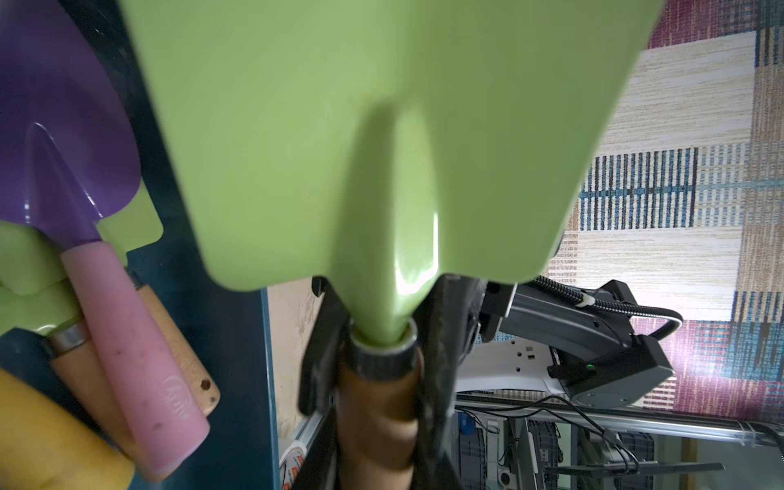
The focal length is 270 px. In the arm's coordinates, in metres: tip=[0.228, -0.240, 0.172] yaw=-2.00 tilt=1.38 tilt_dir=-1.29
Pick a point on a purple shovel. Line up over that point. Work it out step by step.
Purple shovel: pixel (63, 127)
Spot straight below the gripper: (137, 373)
Error right in the image ≈ -0.027 m
Error up in the image ≈ 0.105 m
Image right, in the arm's axes = (cos(yaw), sin(yaw)) = (cos(-2.00), sin(-2.00)) = (-0.416, -0.909)
Image up, in the arm's axes = (-sin(yaw), cos(yaw)) = (0.909, -0.416)
Move = error right · image right + error up · image up = -0.027 · (-0.416, -0.909) + 0.105 · (0.909, -0.416) = (0.107, -0.019) m
Goal = tip + move = (0.228, -0.240) + (0.107, -0.019) = (0.335, -0.259) m
Length of the move = √(0.107² + (-0.019)²) = 0.109 m
Lined up already (within 0.02 m)? 0.109 ≥ 0.02, so no
